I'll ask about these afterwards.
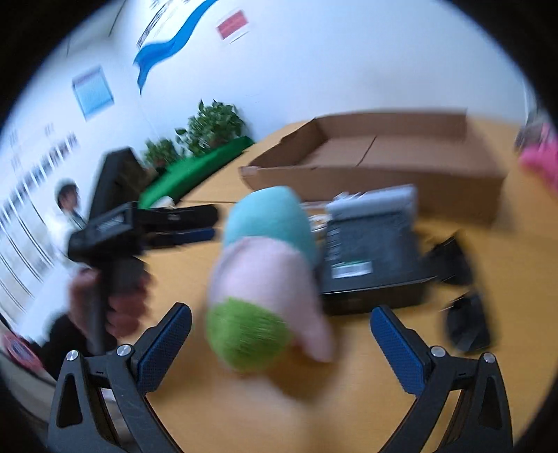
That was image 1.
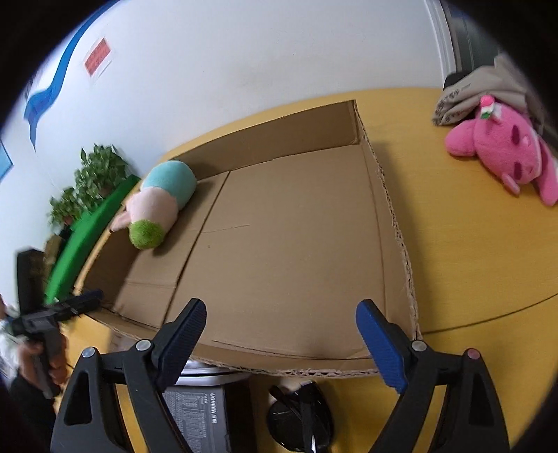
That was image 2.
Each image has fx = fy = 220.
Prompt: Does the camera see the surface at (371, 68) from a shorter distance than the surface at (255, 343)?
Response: Nope.

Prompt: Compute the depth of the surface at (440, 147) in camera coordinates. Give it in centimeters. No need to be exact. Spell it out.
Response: Twenty-eight centimetres.

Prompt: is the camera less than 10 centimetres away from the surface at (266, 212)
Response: Nope.

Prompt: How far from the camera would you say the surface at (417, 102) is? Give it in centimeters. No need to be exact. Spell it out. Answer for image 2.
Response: Forty-three centimetres.

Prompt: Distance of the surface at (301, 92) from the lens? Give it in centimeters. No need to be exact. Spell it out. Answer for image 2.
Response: Seventy-two centimetres.

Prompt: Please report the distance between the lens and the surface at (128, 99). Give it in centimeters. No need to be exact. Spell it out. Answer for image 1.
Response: One hundred thirty-nine centimetres.

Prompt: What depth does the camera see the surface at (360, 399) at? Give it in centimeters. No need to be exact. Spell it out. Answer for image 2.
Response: Thirteen centimetres.

